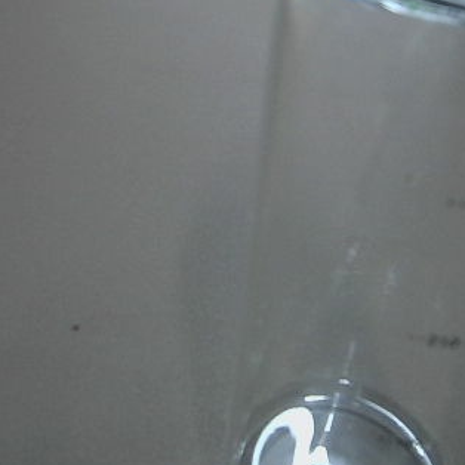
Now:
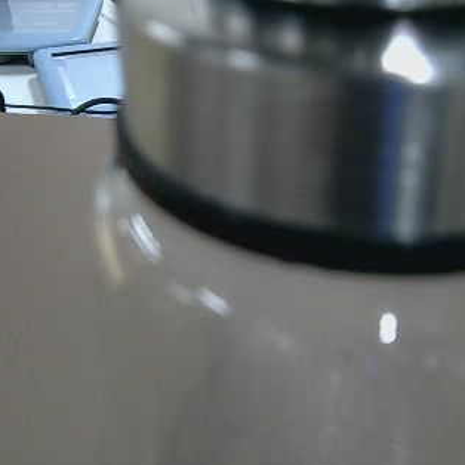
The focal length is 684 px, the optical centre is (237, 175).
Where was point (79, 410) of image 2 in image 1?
[84, 174]
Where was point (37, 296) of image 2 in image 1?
[51, 93]
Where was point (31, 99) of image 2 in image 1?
out of view
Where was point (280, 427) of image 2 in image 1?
[264, 198]
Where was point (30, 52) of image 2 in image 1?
out of view
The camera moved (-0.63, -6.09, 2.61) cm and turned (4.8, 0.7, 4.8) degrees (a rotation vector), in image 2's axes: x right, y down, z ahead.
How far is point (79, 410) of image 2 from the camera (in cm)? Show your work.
Match in image 1: (84, 174)
Lens distortion: small
Without the rotation = (84, 174) rotated by (-4.8, -0.7, -4.8) degrees = (77, 245)
Shift in y = 245 - 410 = -165 px
Pixels from centre = 245 - 175 = 70 px
Depth = (focal length · move down - pixels from centre · move ahead) / shift = (684 · (-6.09) - 70 · 2.61) / (-165) = (-4165.56 - 182.7) / (-165) = -4348.26 / (-165) = 26.4 cm
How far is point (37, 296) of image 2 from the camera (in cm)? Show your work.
Match in image 1: (51, 93)
Lens distortion: small
Without the rotation = (51, 93) rotated by (-4.8, -0.7, -4.8) degrees = (39, 167)
Shift in y = 167 - 296 = -129 px
Pixels from centre = 167 - 175 = -8 px
Depth = (focal length · move down - pixels from centre · move ahead) / shift = (684 · (-6.09) - (-8) · 2.61) / (-129) = (-4165.56 - (-20.88)) / (-129) = -4144.68 / (-129) = 32.1 cm
